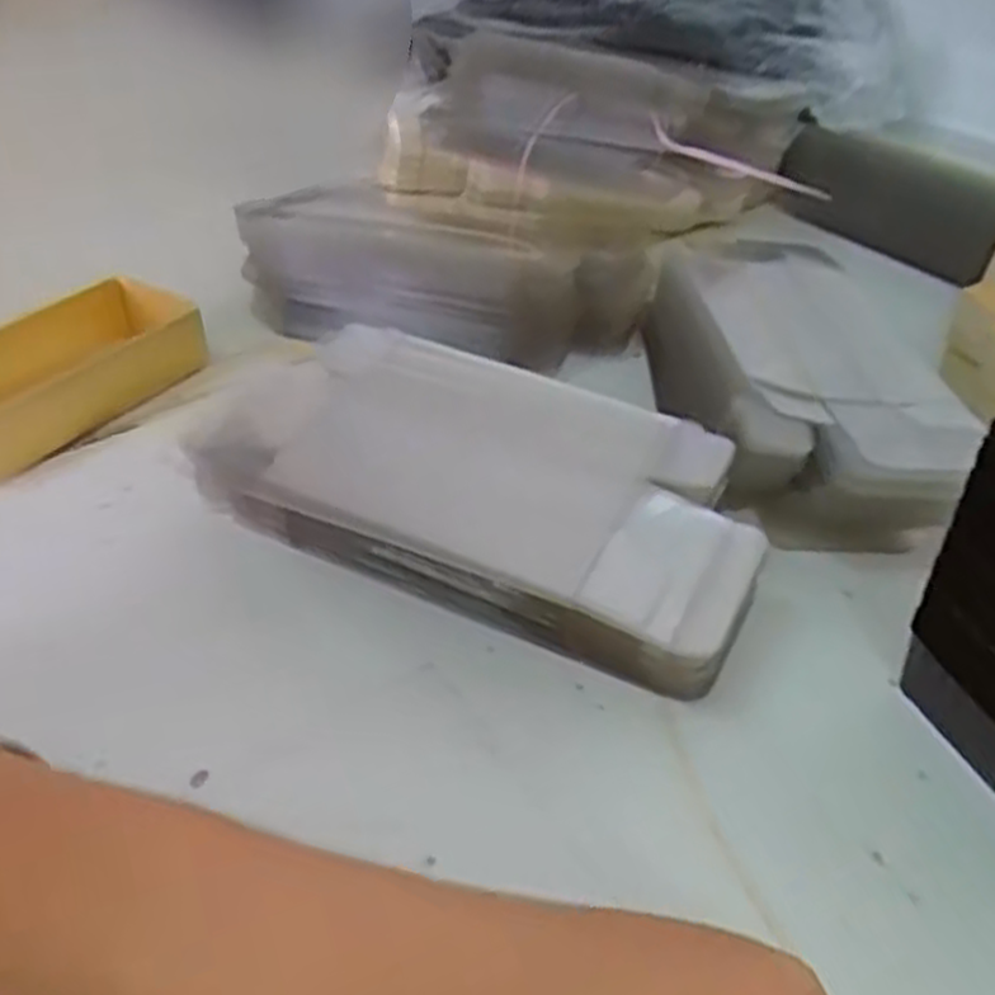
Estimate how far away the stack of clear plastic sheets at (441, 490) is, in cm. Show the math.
Opposite edges: (233, 399), (750, 607)
True span ~ 19.7 cm
Apparent span = sqrt((750 - 233)**2 + (607 - 399)**2) = 557 px
Focal length ~ 1000 px
Depth = focal length * true span / apparent span = 1000 * 19.7 / 557 = 35.4 cm
